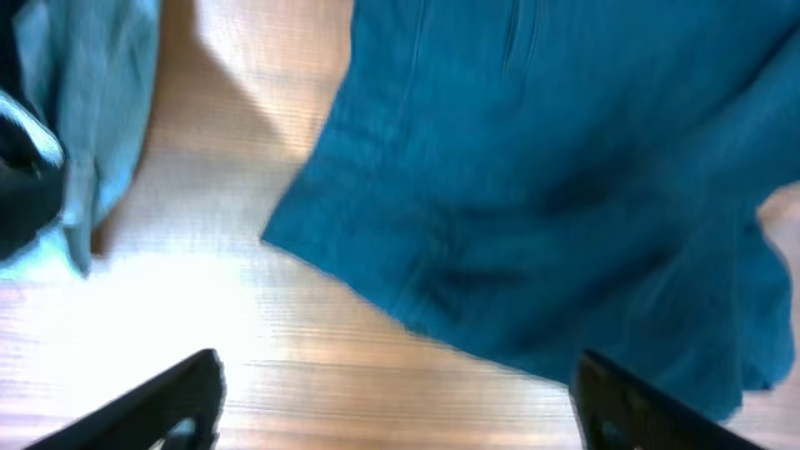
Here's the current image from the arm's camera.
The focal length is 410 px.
Would the gripper have to move left or right to meet the cloth at (556, 149)? Answer: Right.
In the approach direction, what's the distance between the fingertips and the cloth at (556, 149) (metres)? Answer: 0.208 meters.
